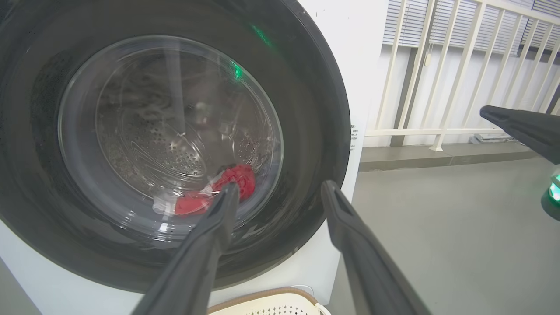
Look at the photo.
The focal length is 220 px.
depth check: the point at column 108, row 63 beyond the white railing near column 459, row 83? Yes or no? Answer: no
Where in the image do you see a door, and how far from the camera (in feet)? Answer: column 306, row 109, 1.0 feet
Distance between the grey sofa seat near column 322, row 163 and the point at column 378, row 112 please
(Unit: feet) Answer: No grey sofa seat in view, so I can't say.
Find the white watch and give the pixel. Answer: I can't see the white watch here.
